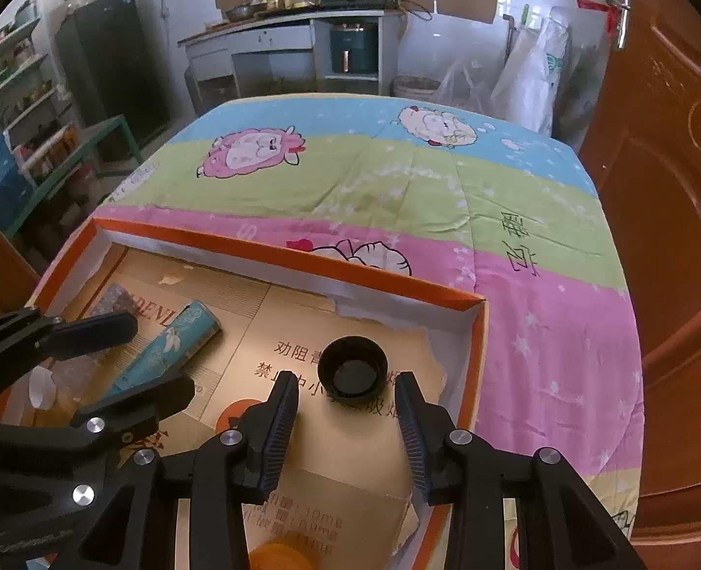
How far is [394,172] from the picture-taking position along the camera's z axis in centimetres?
23.3

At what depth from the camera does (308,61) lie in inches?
54.24

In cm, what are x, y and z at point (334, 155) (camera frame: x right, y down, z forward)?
(-1.4, -11.6, 25.3)

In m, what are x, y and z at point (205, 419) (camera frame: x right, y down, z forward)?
(-0.068, 0.062, 0.120)

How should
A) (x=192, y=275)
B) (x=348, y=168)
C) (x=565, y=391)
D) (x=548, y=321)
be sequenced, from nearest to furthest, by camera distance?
1. (x=565, y=391)
2. (x=548, y=321)
3. (x=192, y=275)
4. (x=348, y=168)

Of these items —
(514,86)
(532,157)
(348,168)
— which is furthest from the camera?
(514,86)

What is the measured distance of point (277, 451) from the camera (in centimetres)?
8.0

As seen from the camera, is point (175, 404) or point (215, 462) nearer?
point (215, 462)

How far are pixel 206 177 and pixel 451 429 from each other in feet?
0.925

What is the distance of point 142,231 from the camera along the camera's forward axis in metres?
0.172

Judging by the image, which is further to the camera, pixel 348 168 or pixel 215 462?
pixel 348 168

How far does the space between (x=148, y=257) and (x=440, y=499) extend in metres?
0.231

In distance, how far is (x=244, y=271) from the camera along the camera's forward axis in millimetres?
166

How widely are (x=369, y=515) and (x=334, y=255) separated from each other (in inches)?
5.52

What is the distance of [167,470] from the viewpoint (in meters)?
0.060

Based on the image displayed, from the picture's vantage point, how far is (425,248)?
0.183 m

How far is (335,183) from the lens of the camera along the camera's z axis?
0.741 ft

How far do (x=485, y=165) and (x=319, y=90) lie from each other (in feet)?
4.758

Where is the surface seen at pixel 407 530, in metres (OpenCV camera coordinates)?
(0.023, 0.096, 0.088)

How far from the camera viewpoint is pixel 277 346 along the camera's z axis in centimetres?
14.4

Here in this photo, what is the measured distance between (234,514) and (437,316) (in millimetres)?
114

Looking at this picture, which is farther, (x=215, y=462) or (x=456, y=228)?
(x=456, y=228)

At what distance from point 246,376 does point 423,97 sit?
1550 millimetres
